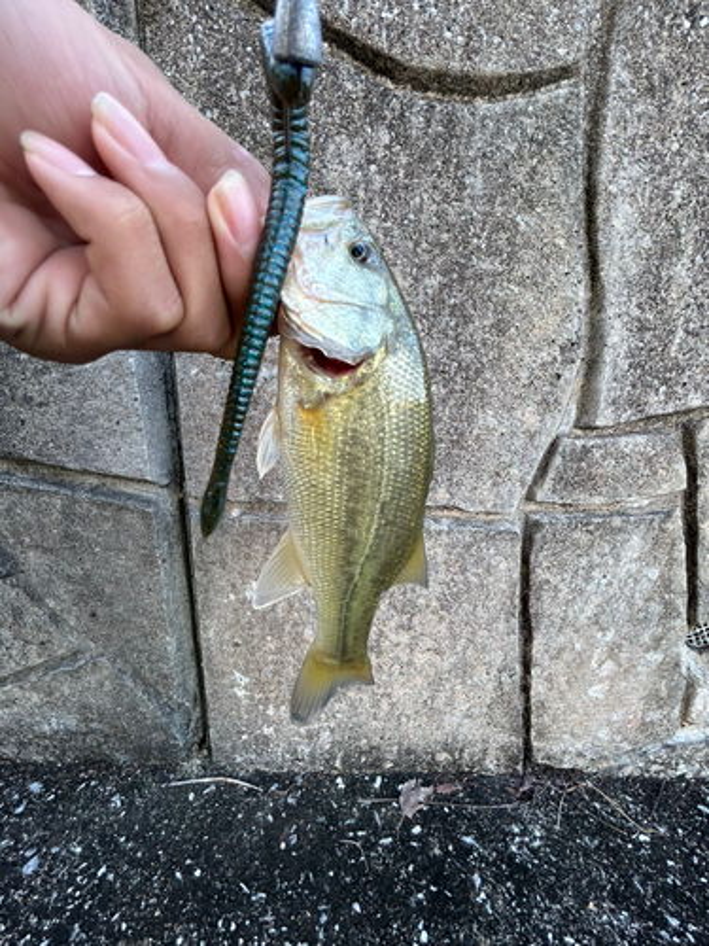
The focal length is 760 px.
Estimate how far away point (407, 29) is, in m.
0.31
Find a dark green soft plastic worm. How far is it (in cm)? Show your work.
Position in the image: (265, 262)
Edge pixels: (208, 534), (269, 23)
Span in pixels = √((269 - 208)² + (534 - 23)²) = 515 px
Actual span ≈ 13.3 cm
Distance from the camera = focal length · actual span / span in pixels = 760 · 13.3 / 515 = 19.6 cm
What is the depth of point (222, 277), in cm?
22.3
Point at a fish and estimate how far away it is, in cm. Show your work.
Position in the image: (345, 447)
Edge pixels: (311, 719), (345, 201)
Span in pixels = √((345 - 311)² + (719 - 201)²) = 519 px
Actual span ≈ 17.1 cm
Distance from the camera = focal length · actual span / span in pixels = 760 · 17.1 / 519 = 25.0 cm
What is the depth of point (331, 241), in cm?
24.0
